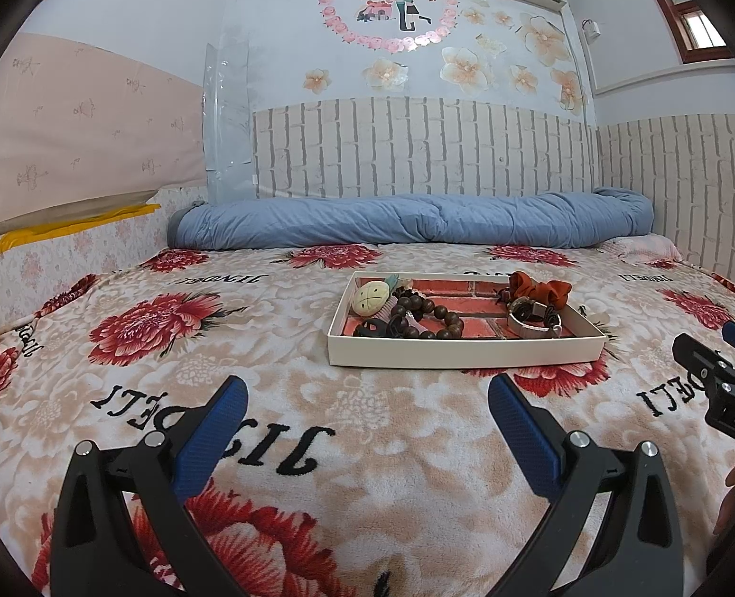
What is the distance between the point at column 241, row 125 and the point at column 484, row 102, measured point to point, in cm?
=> 117.5 cm
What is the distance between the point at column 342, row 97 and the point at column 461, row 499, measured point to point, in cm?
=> 143.9 cm
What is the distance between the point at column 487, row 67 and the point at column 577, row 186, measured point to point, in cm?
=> 77.5 cm
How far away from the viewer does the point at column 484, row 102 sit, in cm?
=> 108.4 cm
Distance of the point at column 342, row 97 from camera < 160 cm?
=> yes
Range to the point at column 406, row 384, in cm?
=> 27.4 cm
